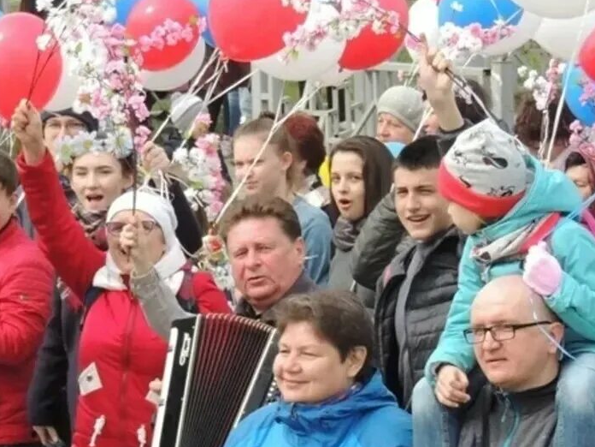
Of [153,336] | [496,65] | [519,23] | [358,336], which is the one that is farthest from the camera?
[496,65]

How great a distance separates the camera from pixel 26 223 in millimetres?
16106

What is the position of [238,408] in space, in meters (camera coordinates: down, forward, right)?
(0.51, 10.62, -0.16)

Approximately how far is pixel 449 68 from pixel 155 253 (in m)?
1.27

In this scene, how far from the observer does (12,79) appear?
1347 cm

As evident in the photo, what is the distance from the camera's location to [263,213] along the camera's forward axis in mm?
11266

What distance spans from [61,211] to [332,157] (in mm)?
2186

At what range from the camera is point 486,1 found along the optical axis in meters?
14.0

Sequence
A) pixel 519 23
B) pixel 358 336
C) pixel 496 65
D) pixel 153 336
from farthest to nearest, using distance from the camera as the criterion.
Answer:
pixel 496 65, pixel 519 23, pixel 153 336, pixel 358 336

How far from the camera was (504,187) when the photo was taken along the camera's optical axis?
9332 millimetres

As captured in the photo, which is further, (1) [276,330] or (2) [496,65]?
(2) [496,65]

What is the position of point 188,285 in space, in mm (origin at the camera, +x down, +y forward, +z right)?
(191, 11902, -336)

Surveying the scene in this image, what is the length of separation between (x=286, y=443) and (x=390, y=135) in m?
6.42

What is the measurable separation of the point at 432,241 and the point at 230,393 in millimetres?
758

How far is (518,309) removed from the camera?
8848 mm

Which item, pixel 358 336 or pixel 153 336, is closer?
pixel 358 336

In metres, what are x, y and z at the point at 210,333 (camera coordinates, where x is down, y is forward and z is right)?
(0.30, 10.62, -0.24)

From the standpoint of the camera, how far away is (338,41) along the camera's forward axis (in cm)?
1345

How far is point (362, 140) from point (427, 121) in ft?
1.83

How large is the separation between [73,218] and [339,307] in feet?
8.05

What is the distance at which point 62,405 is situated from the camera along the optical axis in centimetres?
1299

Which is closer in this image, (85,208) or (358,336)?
(358,336)

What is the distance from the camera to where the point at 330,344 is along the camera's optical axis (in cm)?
971
